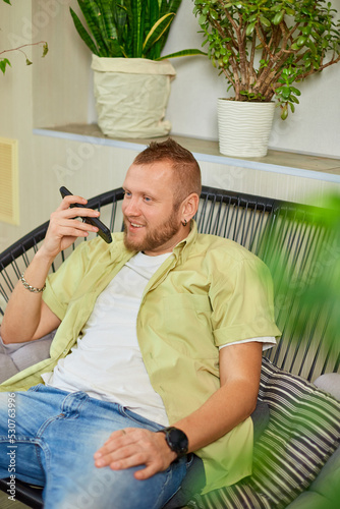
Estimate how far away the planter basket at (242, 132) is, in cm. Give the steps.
Opposite edges: (246, 101), (246, 158)
True span ≈ 21.2 cm
Span in the image = 158 − 101 = 57 px
Focal length ≈ 560 px
Distance = focal length × true span / span in the image = 560 × 21.2 / 57 = 208.3 cm
